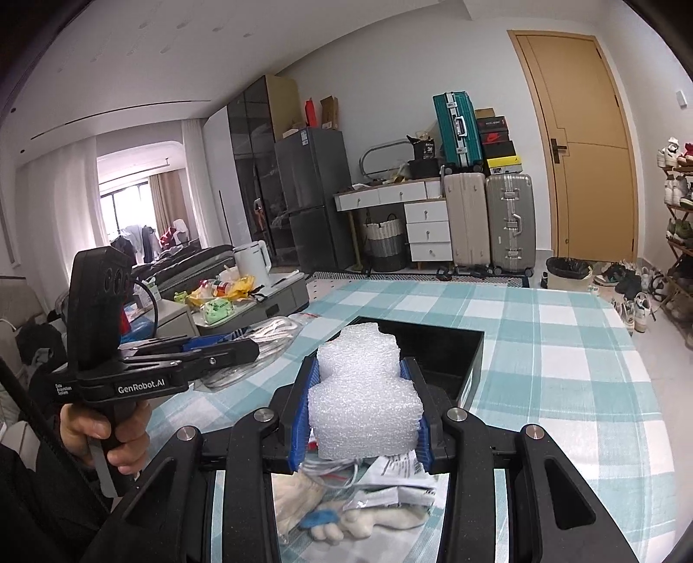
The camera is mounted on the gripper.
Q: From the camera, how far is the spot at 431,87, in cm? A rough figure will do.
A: about 174 cm
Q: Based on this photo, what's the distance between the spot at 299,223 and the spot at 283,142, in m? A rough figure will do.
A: about 0.86 m
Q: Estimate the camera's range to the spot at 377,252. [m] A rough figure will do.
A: about 2.25 m
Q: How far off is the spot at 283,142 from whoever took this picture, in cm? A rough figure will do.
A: about 221 cm
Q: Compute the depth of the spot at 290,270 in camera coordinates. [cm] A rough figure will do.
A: about 288 cm
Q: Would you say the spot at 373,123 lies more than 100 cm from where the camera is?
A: yes
